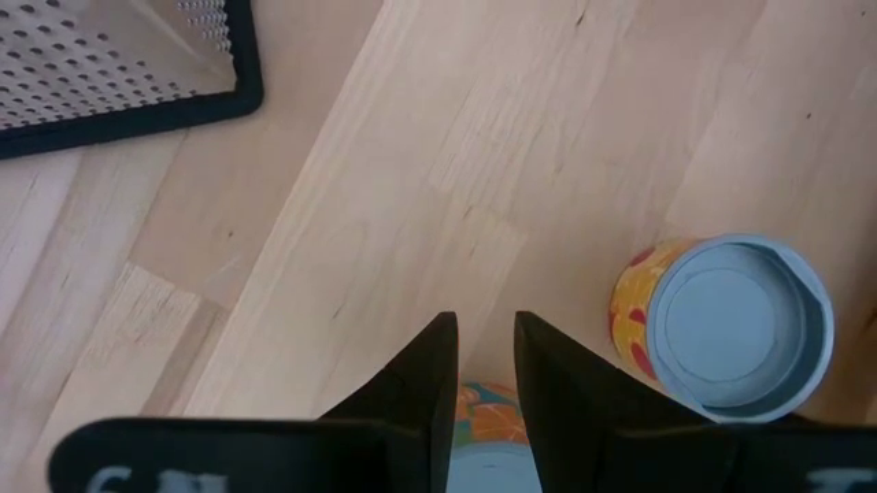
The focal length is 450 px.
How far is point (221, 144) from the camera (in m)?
0.18
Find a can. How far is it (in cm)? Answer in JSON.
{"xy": [722, 317], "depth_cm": 15.6}
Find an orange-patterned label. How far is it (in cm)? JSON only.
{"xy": [650, 264], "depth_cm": 16.5}
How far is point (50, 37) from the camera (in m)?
0.12
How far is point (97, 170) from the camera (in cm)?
17.7
